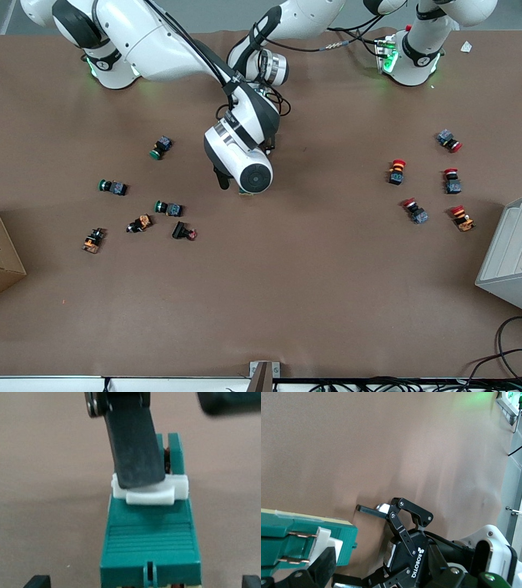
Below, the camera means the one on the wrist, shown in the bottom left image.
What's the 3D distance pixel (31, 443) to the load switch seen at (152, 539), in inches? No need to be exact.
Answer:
I get 9 inches.
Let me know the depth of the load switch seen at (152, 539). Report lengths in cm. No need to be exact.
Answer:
I'd estimate 15 centimeters.
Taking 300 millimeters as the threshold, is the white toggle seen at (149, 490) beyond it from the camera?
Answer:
no
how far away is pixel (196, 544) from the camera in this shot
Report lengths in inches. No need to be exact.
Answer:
Maybe 6 inches.
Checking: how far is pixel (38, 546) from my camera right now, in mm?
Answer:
It's 200 millimeters away.
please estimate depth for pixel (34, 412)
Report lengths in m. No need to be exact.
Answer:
I'd say 0.42 meters.
